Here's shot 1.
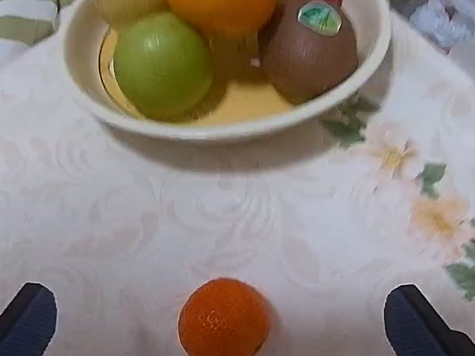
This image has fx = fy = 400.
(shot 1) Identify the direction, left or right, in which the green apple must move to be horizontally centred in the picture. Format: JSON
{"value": "right"}

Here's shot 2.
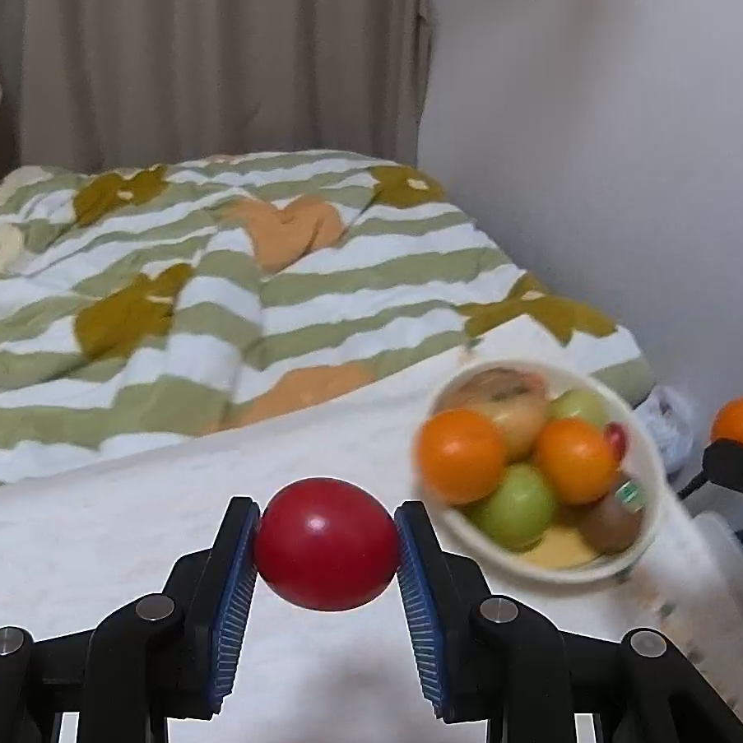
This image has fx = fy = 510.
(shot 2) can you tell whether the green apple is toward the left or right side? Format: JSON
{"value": "right"}

